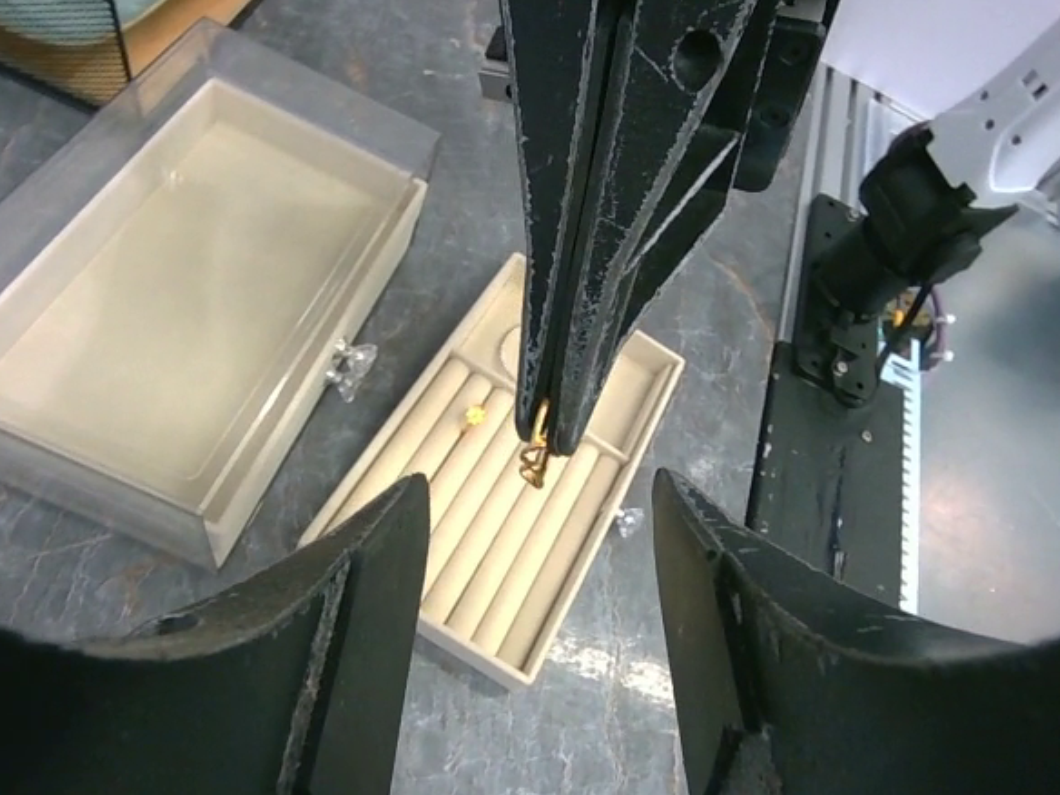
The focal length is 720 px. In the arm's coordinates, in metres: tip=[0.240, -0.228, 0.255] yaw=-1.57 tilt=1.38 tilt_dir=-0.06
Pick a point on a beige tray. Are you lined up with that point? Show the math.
Beige tray: at (512, 545)
Spot straight below the gripper: (407, 660)
Error right in the image ≈ 0.050 m
Error up in the image ≈ 0.060 m
Image right, in the arm's axes = (cos(yaw), sin(yaw)) = (cos(-1.57), sin(-1.57)) = (0.001, -1.000)
Image up, in the arm's axes = (-sin(yaw), cos(yaw)) = (1.000, 0.001)
Move = error right · image right + error up · image up = 0.050 · (0.001, -1.000) + 0.060 · (1.000, 0.001) = (0.060, -0.050) m
Target = tip + move = (0.240, -0.228) + (0.060, -0.050) = (0.300, -0.278) m
Distance to move = √(0.060² + (-0.050)²) = 0.078 m
Lined up (within 0.02 m)? 0.078 ≥ 0.02, so no
